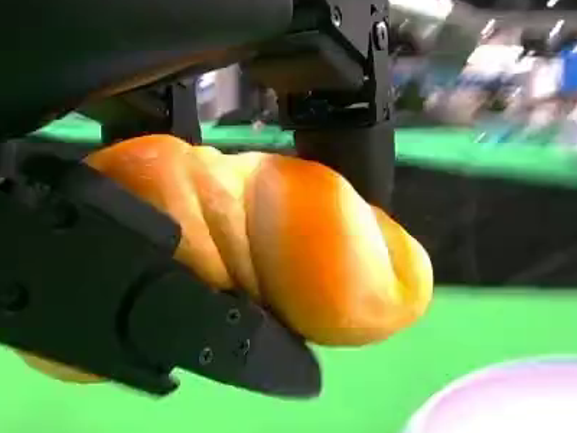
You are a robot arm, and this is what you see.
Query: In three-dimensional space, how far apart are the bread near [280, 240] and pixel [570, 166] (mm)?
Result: 830 millimeters.
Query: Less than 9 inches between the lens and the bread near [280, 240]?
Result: Yep.
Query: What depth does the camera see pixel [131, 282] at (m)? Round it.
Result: 0.09 meters.
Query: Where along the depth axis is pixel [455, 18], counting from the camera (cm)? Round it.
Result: 144 centimeters.
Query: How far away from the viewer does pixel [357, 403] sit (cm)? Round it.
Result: 27 centimeters.
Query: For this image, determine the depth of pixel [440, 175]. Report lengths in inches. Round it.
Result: 34 inches.
